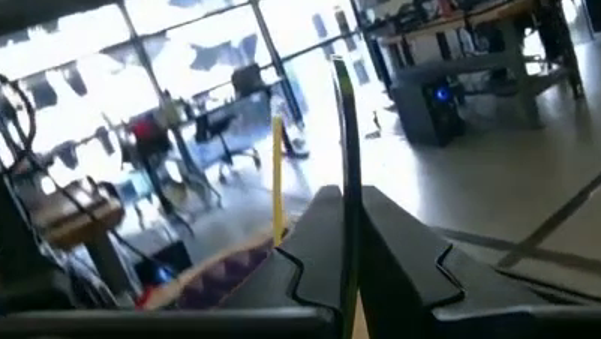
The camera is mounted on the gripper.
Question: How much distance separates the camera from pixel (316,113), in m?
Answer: Approx. 4.976 m.

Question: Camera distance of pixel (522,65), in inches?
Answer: Approx. 120.6 in.

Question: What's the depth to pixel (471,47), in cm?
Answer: Approx. 344.3 cm.

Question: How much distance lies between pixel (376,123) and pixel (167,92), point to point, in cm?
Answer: Approx. 200.4 cm.

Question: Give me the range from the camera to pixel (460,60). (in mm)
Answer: Approx. 3393 mm.

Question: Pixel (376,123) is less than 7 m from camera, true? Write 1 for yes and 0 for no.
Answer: 1

